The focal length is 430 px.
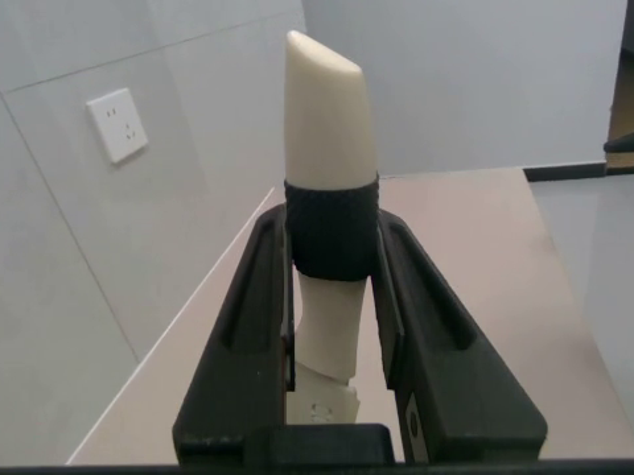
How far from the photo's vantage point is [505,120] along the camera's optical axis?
2.11 meters

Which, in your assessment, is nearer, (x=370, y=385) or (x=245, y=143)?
(x=370, y=385)

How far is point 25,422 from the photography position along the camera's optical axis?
1.438 feet

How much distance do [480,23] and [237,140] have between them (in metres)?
1.50

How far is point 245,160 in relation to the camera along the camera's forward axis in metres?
0.98

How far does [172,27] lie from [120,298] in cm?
46.2

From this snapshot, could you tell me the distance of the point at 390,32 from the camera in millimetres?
1947

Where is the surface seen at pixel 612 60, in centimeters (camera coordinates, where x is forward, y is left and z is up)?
(193.7, -130.2, 78.4)

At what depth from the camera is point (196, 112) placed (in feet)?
2.58

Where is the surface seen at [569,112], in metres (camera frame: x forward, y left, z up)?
(2.066, -1.194, 0.590)

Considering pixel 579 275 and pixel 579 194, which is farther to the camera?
pixel 579 194

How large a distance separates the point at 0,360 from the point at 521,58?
86.46 inches

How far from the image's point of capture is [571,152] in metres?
2.15

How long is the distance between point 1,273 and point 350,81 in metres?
0.47

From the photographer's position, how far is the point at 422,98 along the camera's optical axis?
2081 millimetres

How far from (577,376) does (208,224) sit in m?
0.63

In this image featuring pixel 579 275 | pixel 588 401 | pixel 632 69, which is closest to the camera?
pixel 588 401

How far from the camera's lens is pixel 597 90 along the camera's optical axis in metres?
2.01

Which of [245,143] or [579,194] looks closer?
[245,143]

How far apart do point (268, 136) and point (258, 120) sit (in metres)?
0.07

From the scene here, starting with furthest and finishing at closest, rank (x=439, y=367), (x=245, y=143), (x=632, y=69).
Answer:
(x=632, y=69)
(x=245, y=143)
(x=439, y=367)

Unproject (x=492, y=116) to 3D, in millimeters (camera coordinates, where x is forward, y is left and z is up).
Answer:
(2102, -843, 583)

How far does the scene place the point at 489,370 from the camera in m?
0.07
